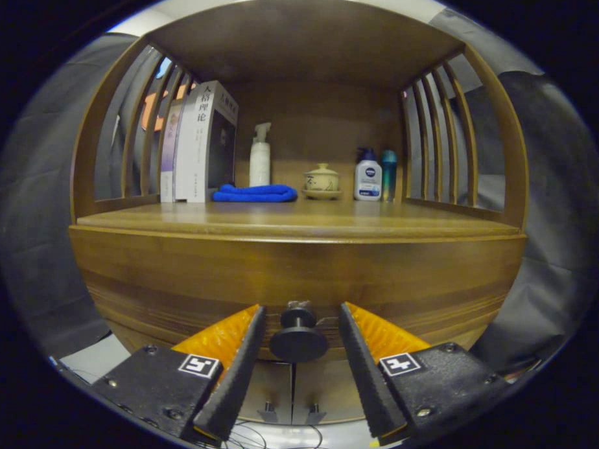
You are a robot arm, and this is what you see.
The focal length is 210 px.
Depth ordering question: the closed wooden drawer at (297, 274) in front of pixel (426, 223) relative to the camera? yep
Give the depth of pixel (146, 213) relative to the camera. around 20 centimeters
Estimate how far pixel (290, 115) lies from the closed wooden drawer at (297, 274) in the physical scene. around 46 centimeters
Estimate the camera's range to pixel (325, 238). around 14 centimeters
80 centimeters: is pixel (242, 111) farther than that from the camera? nope
